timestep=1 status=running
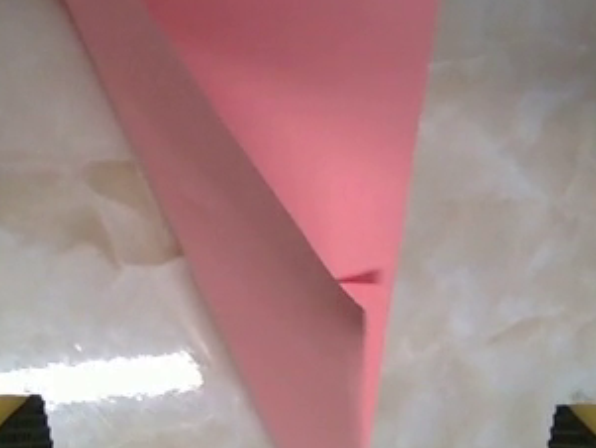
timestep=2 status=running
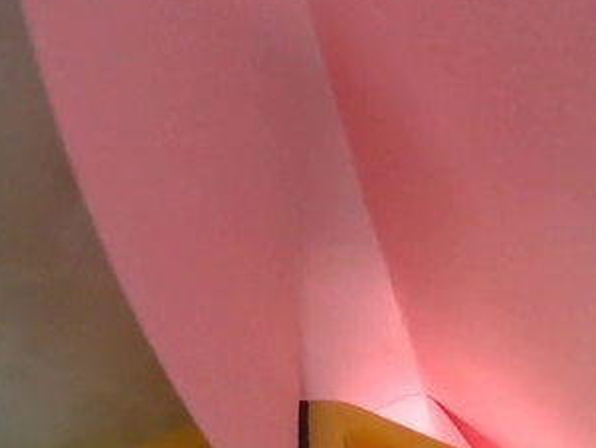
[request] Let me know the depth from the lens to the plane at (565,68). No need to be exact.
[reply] Approx. 8 centimetres.
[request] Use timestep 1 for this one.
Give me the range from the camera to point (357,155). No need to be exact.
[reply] Approx. 17 centimetres.
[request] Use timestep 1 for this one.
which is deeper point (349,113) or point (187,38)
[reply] Point (349,113).
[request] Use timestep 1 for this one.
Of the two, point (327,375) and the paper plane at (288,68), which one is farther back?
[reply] Point (327,375).
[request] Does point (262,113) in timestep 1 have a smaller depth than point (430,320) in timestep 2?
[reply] Nope.
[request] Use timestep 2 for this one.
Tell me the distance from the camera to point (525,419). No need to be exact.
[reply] Approx. 11 centimetres.
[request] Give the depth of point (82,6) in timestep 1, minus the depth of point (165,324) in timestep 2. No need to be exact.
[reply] 5 centimetres.
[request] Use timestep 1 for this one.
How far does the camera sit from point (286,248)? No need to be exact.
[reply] Approx. 16 centimetres.
